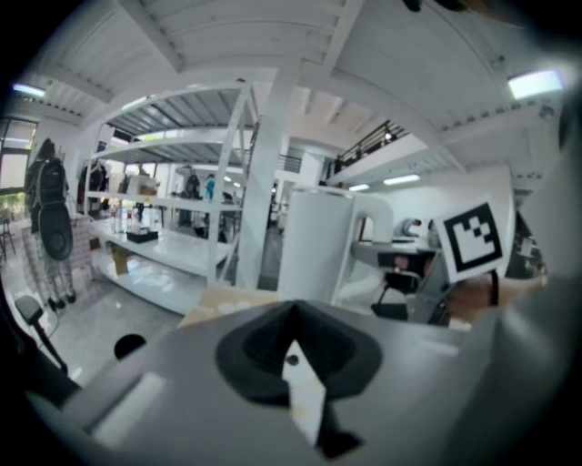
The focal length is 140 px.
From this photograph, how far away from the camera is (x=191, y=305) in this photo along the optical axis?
927 mm

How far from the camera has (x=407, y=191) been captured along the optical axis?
10.093ft

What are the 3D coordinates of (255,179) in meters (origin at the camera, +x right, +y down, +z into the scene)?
(-0.317, -0.469, 1.122)

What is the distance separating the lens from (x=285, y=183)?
635.6cm

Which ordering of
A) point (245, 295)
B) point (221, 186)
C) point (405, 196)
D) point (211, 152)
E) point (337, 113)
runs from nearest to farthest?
point (245, 295) < point (221, 186) < point (211, 152) < point (405, 196) < point (337, 113)

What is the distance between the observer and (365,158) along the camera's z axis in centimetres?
339.0

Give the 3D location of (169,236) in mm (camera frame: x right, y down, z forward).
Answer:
(-1236, 24, 1120)

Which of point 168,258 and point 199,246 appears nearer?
point 168,258

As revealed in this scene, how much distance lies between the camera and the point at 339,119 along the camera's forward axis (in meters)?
5.093

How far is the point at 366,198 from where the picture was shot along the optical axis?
17.3 centimetres

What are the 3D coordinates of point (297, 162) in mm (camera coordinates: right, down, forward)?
(309, -3598, 6443)

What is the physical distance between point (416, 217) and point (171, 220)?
247.94 inches

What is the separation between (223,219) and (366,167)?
4.255 metres

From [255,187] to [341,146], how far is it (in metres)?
6.822

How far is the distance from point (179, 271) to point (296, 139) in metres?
7.311

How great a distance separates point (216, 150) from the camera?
2.845 feet

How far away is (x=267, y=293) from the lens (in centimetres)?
62.9

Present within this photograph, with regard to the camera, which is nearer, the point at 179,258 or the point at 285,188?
the point at 179,258

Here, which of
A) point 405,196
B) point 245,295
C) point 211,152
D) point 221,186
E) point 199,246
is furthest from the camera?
point 405,196

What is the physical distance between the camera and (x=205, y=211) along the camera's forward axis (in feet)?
2.398

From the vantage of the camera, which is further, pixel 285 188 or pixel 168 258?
pixel 285 188

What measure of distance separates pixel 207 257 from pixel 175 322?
62.4 centimetres

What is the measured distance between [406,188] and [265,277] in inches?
169.26
